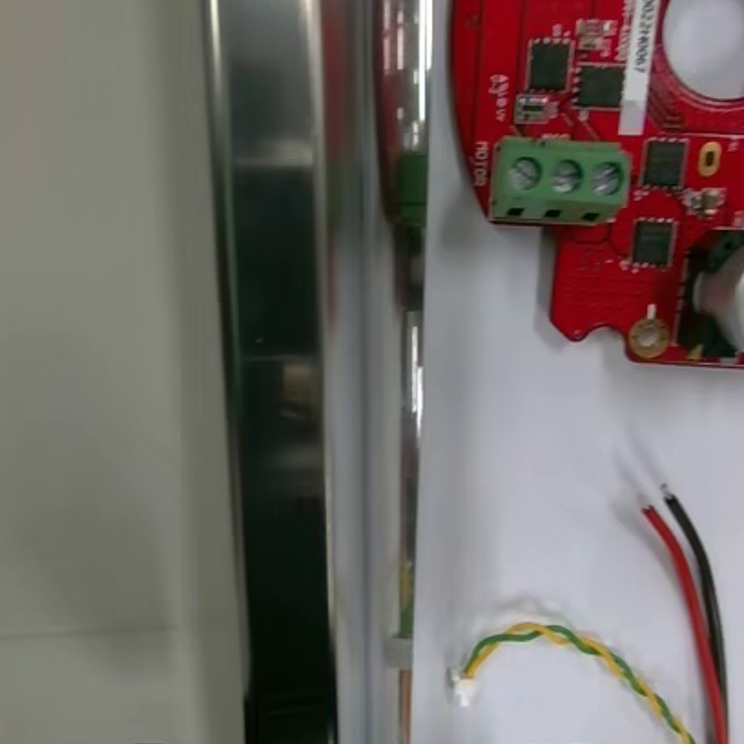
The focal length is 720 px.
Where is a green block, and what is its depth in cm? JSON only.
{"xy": [540, 183], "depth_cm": 8.8}
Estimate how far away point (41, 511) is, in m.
0.110
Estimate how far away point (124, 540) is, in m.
0.112
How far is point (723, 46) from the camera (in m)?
0.099
